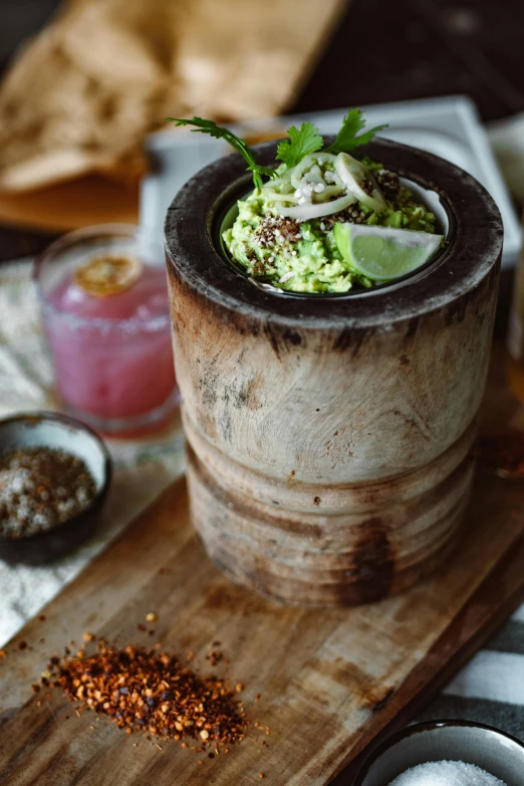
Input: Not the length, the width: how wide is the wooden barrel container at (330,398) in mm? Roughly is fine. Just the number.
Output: 119
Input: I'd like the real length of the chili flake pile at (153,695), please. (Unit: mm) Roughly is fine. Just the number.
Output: 87
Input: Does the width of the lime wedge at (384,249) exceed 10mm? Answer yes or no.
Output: yes
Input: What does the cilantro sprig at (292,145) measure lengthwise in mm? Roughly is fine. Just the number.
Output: 90
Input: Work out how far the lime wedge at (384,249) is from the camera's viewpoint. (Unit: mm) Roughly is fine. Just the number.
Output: 550
